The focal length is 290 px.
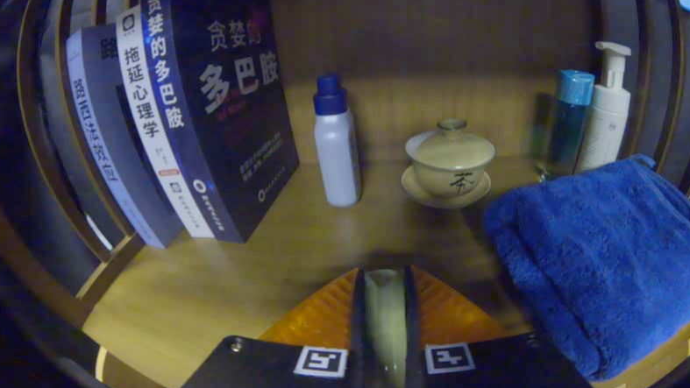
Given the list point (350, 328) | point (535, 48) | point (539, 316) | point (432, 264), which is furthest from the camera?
point (535, 48)

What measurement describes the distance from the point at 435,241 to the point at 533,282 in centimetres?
9.8

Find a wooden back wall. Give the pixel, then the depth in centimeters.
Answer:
(415, 3), 22.9 centimeters

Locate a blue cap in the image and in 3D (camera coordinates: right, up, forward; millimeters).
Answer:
(330,102), at (-14, 83, 220)

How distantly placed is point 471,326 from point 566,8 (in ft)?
1.22

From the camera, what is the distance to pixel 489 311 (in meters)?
0.15

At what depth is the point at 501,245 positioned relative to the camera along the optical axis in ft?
0.54

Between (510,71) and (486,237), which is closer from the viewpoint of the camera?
(486,237)

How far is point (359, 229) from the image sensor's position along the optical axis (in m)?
0.25

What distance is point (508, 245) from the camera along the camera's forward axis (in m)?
0.16

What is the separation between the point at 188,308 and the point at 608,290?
0.27 m

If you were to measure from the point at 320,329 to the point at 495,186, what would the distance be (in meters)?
0.25

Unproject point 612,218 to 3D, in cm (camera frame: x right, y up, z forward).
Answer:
(16.5, -2.5, 12.2)

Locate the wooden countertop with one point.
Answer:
[230, 284]

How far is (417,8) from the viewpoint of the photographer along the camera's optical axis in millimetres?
231

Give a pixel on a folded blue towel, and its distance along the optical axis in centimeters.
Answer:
(606, 257), 10.2 centimeters

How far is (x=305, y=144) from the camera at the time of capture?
354mm

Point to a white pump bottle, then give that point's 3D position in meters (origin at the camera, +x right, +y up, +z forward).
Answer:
(606, 109), at (0.246, 0.085, 0.176)

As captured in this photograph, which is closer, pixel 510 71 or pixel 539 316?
pixel 539 316

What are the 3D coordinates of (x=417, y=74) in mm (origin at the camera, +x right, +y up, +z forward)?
(76, 149, 279)

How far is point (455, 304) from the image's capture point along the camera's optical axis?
103 mm

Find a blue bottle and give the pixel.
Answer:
[568, 122]

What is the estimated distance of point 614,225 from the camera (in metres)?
0.12
